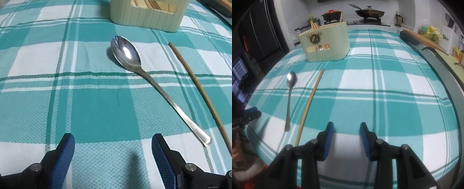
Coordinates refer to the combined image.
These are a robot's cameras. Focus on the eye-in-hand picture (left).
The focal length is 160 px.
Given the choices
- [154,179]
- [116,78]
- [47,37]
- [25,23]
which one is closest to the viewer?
[154,179]

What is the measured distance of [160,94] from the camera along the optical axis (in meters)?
0.200

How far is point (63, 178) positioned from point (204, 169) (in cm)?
14.8

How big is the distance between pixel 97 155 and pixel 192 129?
11.7cm

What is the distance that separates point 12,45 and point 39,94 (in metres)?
0.142

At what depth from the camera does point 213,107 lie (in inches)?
7.73

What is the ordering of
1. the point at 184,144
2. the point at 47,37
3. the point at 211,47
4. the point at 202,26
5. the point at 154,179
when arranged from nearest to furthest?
1. the point at 154,179
2. the point at 184,144
3. the point at 47,37
4. the point at 211,47
5. the point at 202,26

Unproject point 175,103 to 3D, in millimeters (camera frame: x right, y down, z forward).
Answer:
(79, 12, 193)

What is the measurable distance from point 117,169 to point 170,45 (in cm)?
24.4

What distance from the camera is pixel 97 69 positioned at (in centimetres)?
21.4

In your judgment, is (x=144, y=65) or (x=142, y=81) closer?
(x=142, y=81)

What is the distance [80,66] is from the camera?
0.214 m

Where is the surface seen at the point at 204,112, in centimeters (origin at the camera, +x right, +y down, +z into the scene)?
(12.3, 2.4, 19.1)

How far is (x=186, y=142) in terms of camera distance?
16.1cm

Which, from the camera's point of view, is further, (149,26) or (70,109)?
(149,26)

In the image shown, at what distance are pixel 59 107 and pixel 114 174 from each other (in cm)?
9.5

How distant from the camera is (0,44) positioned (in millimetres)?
231

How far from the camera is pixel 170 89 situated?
0.207 meters

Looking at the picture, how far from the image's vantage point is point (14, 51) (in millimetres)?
221

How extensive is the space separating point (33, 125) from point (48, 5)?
1.160 ft

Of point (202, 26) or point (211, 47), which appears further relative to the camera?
point (202, 26)

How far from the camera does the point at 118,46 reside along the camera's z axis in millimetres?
216

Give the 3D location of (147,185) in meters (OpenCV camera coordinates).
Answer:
(0.030, 0.086, 0.126)
